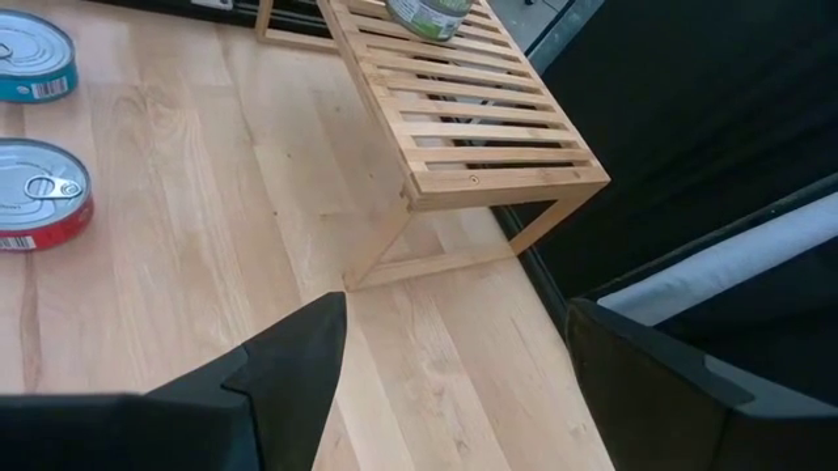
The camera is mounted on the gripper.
The distance separating the can near (x=45, y=177) from the fingertips is 14.7 inches.
